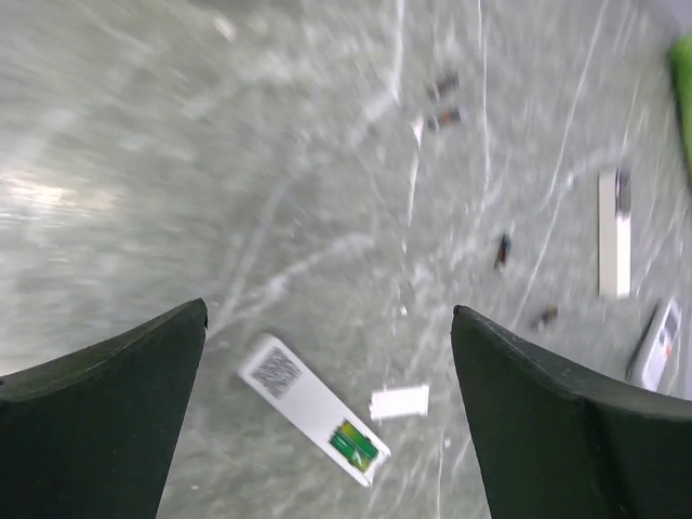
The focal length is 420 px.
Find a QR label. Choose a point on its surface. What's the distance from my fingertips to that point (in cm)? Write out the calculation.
Where the fingertips would meet: at (327, 312), depth ≈ 14.9 cm
QR label: at (277, 373), depth ≈ 29.2 cm
Forward = object depth − fingertip depth = 29.2 − 14.9 = 14.3 cm
Right of the fingertips ≈ -4.0 cm
Down from the fingertips ≈ 5.9 cm
Total distance = √(forward² + right² + down²) = √(14.3² + (-4.0)² + 5.9²) = 16.0 cm
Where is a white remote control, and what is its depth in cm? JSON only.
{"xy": [662, 340], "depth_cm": 57.5}
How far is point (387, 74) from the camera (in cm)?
35.9
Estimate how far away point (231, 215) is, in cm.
29.5
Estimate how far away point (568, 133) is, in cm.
49.1
